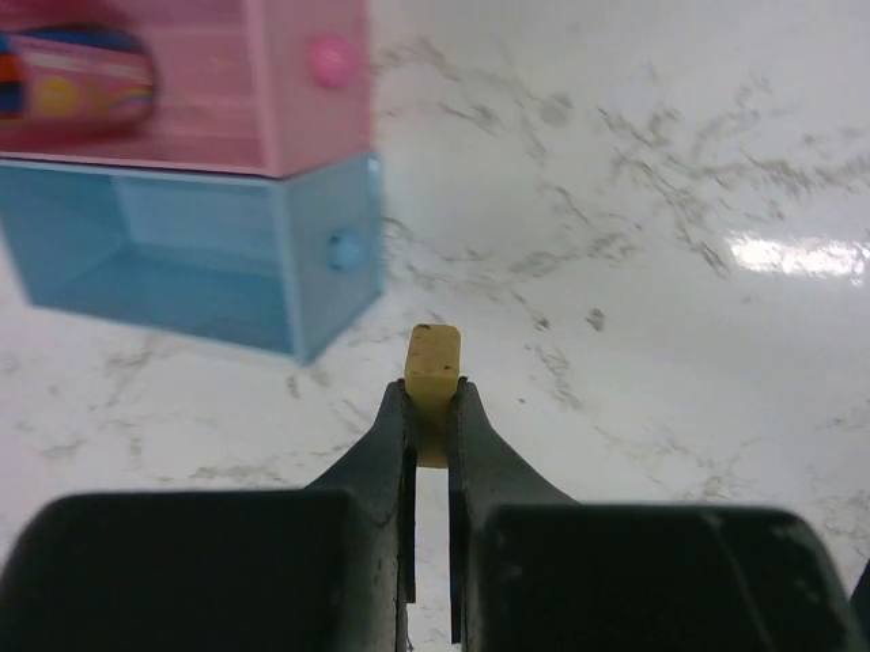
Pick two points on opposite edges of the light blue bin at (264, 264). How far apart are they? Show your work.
Real span ≈ 17.9 cm
Edges: (17, 264), (380, 258)
Span in pixels = √((380 − 17)² + (264 − 258)²) = 363 px
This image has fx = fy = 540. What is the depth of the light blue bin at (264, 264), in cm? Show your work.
Depth = focal length × real span ÷ span in pixels = 540 × 17.9 ÷ 363 = 26.6 cm
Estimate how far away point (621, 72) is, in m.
0.20
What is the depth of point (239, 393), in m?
0.34
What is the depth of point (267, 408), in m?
0.34
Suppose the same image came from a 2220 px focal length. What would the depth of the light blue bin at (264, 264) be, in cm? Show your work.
Depth = focal length × real span ÷ span in pixels = 2220 × 17.9 ÷ 363 = 109.5 cm
